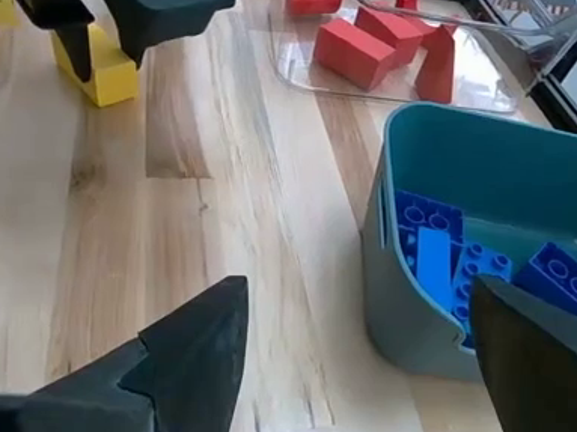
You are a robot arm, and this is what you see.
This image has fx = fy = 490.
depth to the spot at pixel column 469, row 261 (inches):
11.3
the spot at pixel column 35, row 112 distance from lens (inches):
13.0
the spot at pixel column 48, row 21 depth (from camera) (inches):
10.2
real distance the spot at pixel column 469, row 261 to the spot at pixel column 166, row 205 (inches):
7.3
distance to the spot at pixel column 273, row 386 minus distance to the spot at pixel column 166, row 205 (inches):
-2.3
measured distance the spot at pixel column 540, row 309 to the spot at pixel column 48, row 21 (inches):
10.6
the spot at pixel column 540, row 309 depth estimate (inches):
3.3
